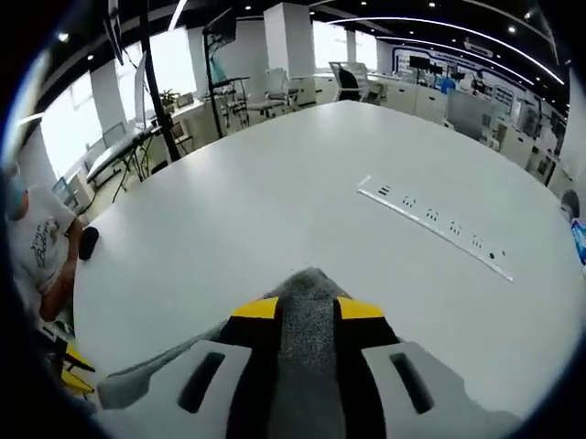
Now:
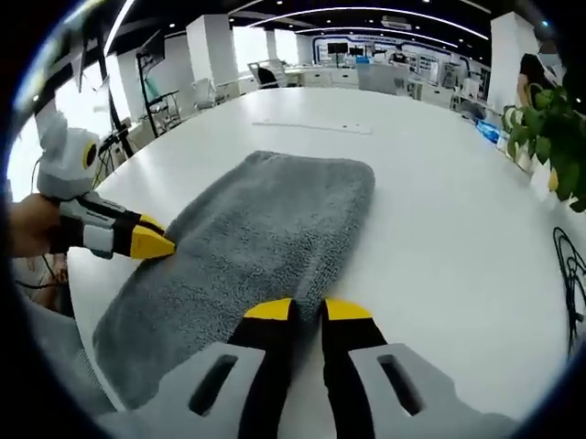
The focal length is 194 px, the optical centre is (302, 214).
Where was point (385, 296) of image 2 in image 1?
out of view
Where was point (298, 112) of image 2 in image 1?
[424, 184]
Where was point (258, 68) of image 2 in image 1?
[340, 68]
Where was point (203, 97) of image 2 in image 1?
[276, 87]
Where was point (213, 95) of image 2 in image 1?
[287, 87]
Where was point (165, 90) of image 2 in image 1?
[233, 73]
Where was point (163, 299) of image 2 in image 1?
out of view
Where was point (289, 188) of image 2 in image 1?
out of view
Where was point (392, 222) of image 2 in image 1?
out of view
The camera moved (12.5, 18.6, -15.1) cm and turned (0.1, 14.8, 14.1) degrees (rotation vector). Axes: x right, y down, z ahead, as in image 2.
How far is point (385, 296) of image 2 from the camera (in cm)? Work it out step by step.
Same point in image 1: out of view, so can't triangulate
Depth ~ 13.3 cm
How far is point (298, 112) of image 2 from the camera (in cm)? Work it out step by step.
Same point in image 1: (424, 184)
Lens distortion: too large to triangulate
Depth ~ 47.8 cm
